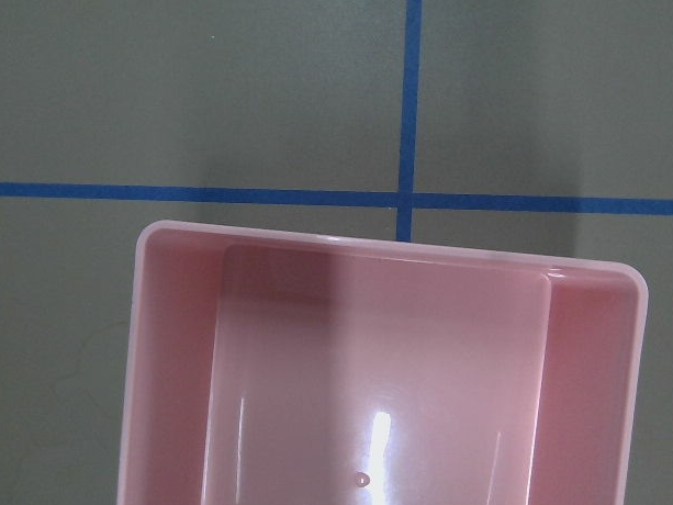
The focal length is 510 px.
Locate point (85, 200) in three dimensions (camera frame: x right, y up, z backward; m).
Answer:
(-0.182, 0.038, -0.368)

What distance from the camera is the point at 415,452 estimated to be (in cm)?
34.2

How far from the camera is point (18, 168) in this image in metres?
0.37

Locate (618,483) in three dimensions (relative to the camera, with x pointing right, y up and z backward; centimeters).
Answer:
(13.2, -10.8, -23.5)

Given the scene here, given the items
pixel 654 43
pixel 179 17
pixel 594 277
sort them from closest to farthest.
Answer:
pixel 594 277, pixel 654 43, pixel 179 17

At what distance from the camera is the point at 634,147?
0.33 meters

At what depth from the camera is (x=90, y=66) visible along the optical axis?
364mm

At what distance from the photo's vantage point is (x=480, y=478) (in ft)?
1.11

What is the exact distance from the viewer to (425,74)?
33.9 cm

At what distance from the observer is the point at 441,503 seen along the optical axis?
1.120 ft

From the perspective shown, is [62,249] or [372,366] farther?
[62,249]

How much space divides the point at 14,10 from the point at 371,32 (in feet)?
0.86

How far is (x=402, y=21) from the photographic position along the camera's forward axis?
340 millimetres

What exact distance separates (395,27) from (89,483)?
391 mm

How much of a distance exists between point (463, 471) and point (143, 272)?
0.796 ft

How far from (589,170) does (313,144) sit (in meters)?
0.18

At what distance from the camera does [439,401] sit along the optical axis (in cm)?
34.0

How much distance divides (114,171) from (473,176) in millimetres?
252

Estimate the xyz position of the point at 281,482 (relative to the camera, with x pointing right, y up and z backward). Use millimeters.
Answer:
(-38, -160, -353)

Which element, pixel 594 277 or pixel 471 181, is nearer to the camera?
pixel 594 277

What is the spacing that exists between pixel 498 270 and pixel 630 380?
11.5 centimetres

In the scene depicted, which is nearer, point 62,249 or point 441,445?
point 441,445

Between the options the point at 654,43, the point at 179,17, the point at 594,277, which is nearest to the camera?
the point at 594,277
